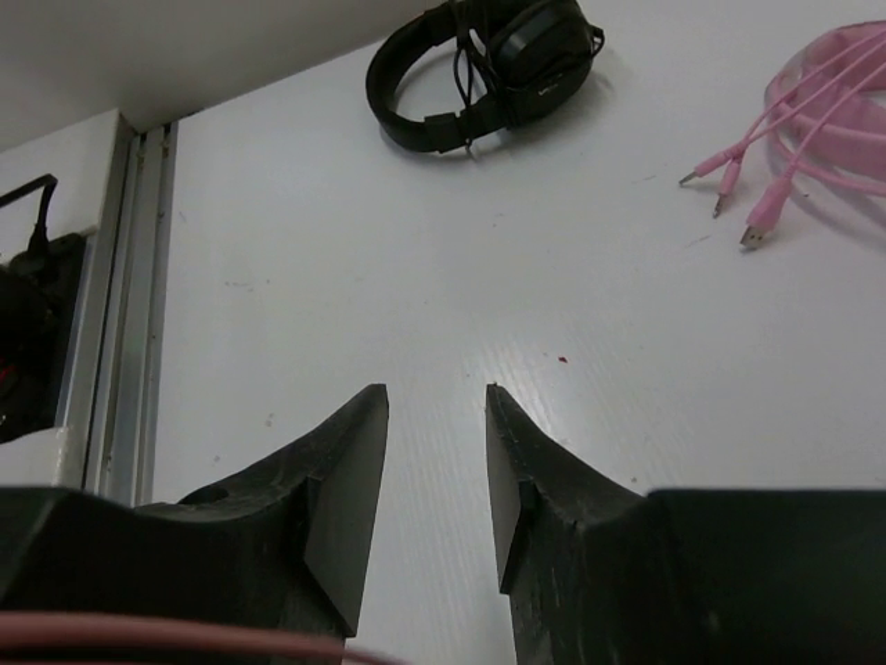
### I need to know whether the headphones @ (536, 56) is less than 200 mm from the hand's fingertips. Answer yes or no.
no

